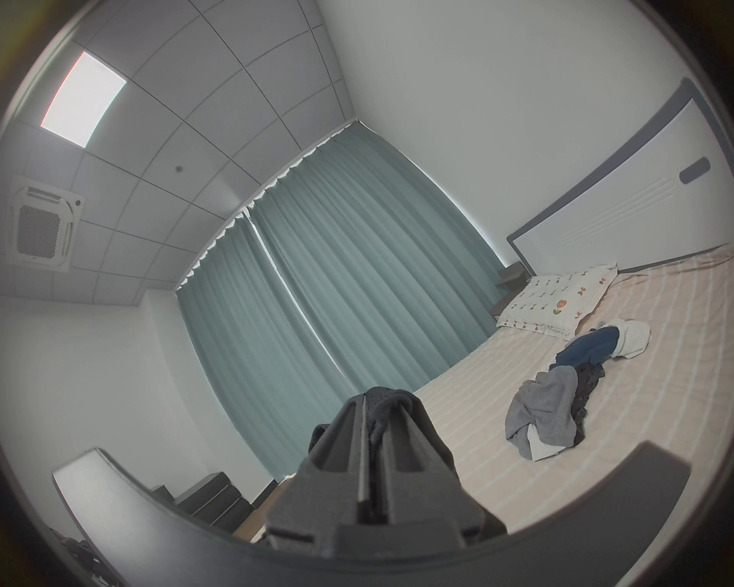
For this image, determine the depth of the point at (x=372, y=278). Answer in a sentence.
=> Along the camera's viewing axis, the point at (x=372, y=278) is 166.9 cm out.
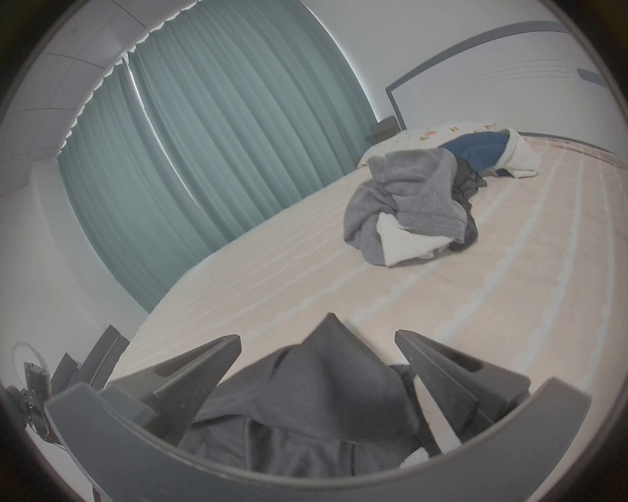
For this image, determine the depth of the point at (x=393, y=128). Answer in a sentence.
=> Along the camera's viewing axis, the point at (x=393, y=128) is 101.4 cm out.
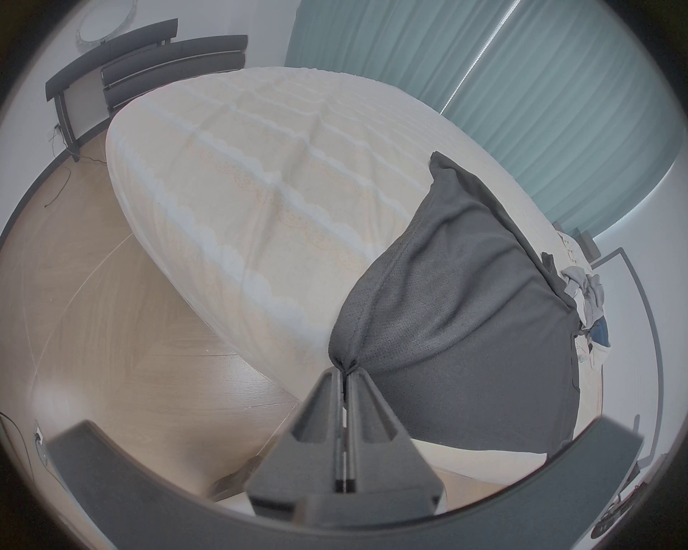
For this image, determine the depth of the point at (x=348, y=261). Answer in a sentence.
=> Along the camera's viewing axis, the point at (x=348, y=261) is 13.6 cm out.
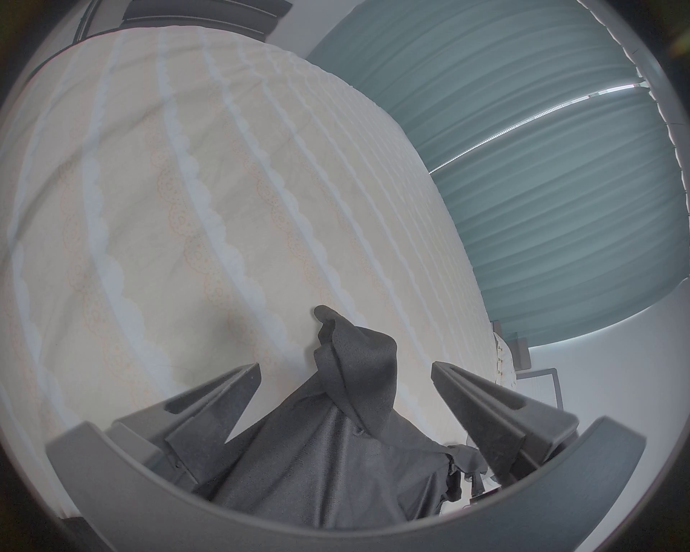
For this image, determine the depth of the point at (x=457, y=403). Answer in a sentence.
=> Along the camera's viewing axis, the point at (x=457, y=403) is 6.2 cm out.
